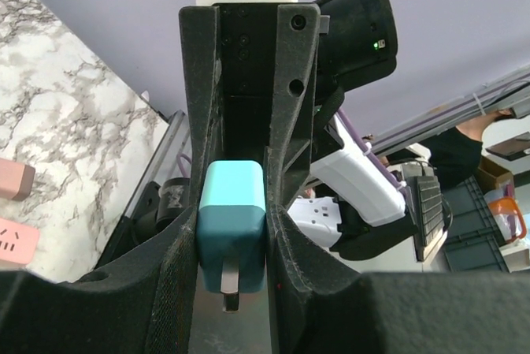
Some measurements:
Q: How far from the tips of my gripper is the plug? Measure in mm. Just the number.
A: 23
